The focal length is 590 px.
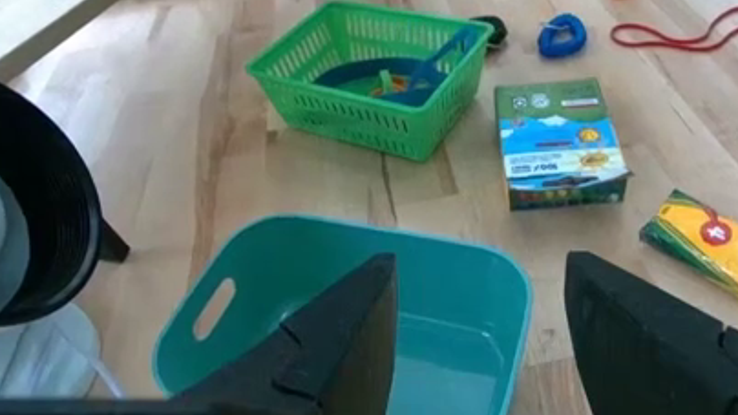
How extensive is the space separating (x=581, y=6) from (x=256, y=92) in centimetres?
30.5

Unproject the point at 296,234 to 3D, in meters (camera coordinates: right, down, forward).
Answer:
(-0.036, 0.013, 0.308)

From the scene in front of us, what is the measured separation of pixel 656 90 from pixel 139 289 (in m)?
0.378

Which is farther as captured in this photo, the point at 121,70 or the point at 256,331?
the point at 121,70

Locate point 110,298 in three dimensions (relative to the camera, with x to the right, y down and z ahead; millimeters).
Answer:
(-154, 54, 377)

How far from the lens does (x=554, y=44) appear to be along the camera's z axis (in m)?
0.467

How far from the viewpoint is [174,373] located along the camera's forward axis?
269 mm

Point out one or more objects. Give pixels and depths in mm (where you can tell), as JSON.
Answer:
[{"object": "teal bin", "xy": [450, 357], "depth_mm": 299}, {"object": "blue band", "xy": [561, 33]}]

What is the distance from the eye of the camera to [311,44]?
476 millimetres

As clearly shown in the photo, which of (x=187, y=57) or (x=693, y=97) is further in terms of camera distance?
(x=187, y=57)

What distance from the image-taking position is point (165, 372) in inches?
10.39

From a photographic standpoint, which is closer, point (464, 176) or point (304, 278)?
point (304, 278)

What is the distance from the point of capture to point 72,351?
34.0cm

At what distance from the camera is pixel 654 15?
487 millimetres

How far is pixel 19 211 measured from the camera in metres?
0.287

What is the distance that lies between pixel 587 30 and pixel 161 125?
0.371 m

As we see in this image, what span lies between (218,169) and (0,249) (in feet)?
0.605

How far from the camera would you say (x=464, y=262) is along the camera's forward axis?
0.278m
